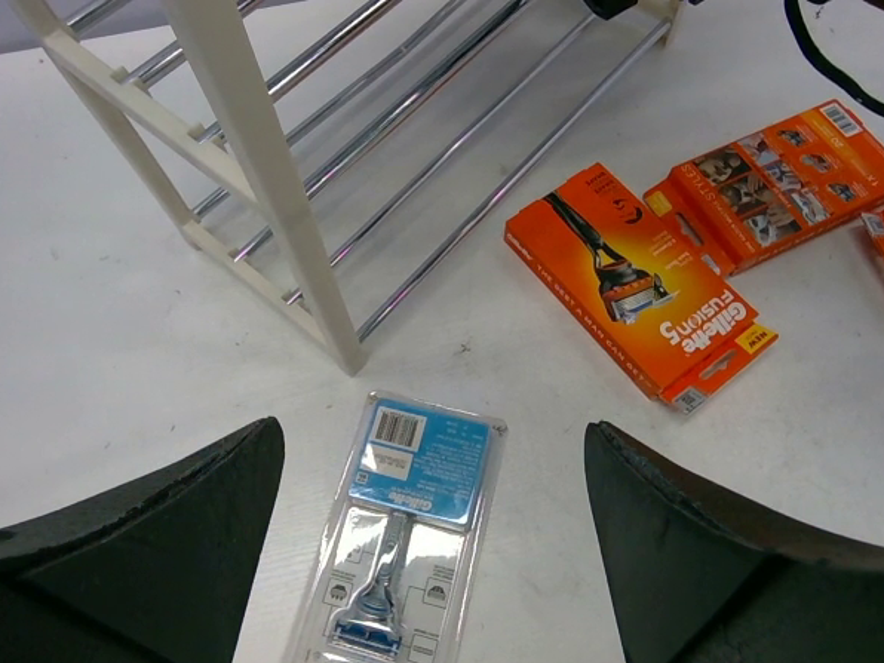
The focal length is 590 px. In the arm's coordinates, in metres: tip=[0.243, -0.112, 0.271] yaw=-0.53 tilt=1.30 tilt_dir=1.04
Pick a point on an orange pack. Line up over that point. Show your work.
Orange pack: pixel (628, 275)
Going straight down, the gripper lands at: (447, 545)
Offset right in the picture ≈ 0.131 m
Offset up in the picture ≈ 0.192 m
Picture right, in the arm's axes = (cos(yaw), sin(yaw)) = (cos(-0.53), sin(-0.53)) = (0.863, -0.506)
Picture up, in the arm's axes = (-sin(yaw), cos(yaw)) = (0.506, 0.863)
Move = offset right · picture right + offset up · picture up = 0.131 · (0.863, -0.506) + 0.192 · (0.506, 0.863) = (0.210, 0.099) m
Goal = tip + move = (0.243, -0.112) + (0.210, 0.099) = (0.453, -0.013) m
Length of the move = √(0.210² + 0.099²) = 0.232 m
Lined up before the move (within 0.02 m)? 0.232 ≥ 0.02, so no
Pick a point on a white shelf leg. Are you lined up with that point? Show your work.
White shelf leg: pixel (209, 28)
Going straight down, the gripper lands at: (447, 545)
Offset right in the picture ≈ -0.068 m
Offset up in the picture ≈ 0.112 m
Picture right, in the arm's axes = (cos(yaw), sin(yaw)) = (cos(-0.53), sin(-0.53)) = (0.863, -0.506)
Picture up, in the arm's axes = (-sin(yaw), cos(yaw)) = (0.506, 0.863)
Move = offset right · picture right + offset up · picture up = -0.068 · (0.863, -0.506) + 0.112 · (0.506, 0.863) = (-0.002, 0.131) m
Goal = tip + move = (0.243, -0.112) + (-0.002, 0.131) = (0.241, 0.019) m
Length of the move = √((-0.002)² + 0.131²) = 0.131 m
Lined up (within 0.02 m)? 0.131 ≥ 0.02, so no
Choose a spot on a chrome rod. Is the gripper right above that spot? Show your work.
Chrome rod: pixel (479, 214)
Going straight down, the gripper lands at: (447, 545)
Offset right in the picture ≈ 0.022 m
Offset up in the picture ≈ 0.260 m
Picture right, in the arm's axes = (cos(yaw), sin(yaw)) = (cos(-0.53), sin(-0.53)) = (0.863, -0.506)
Picture up, in the arm's axes = (-sin(yaw), cos(yaw)) = (0.506, 0.863)
Move = offset right · picture right + offset up · picture up = 0.022 · (0.863, -0.506) + 0.260 · (0.506, 0.863) = (0.151, 0.213) m
Goal = tip + move = (0.243, -0.112) + (0.151, 0.213) = (0.394, 0.101) m
Length of the move = √(0.151² + 0.213²) = 0.261 m
Lined up (within 0.02 m)? 0.261 ≥ 0.02, so no
